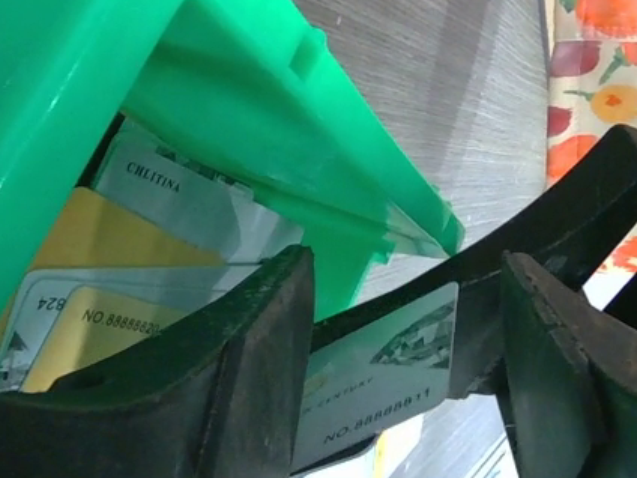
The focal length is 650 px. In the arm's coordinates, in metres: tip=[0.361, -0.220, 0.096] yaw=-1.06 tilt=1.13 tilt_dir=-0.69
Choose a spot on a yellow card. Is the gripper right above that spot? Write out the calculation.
Yellow card: pixel (107, 319)
Spot straight below the gripper: (147, 176)
Offset right in the picture ≈ -0.039 m
Offset up in the picture ≈ -0.010 m
Picture right, in the arm's axes = (cos(yaw), sin(yaw)) = (cos(-1.06), sin(-1.06)) = (0.489, -0.872)
Picture up, in the arm's axes = (-sin(yaw), cos(yaw)) = (0.872, 0.489)
Move = offset right * picture right + offset up * picture up = -0.039 * (0.489, -0.872) + (-0.010) * (0.872, 0.489) = (-0.028, 0.029) m
New position = tip + move = (0.361, -0.220) + (-0.028, 0.029) = (0.333, -0.191) m
Distance to move = sqrt((-0.028)^2 + 0.029^2) = 0.040 m
Lined up (within 0.02 m)? 0.040 >= 0.02, so no
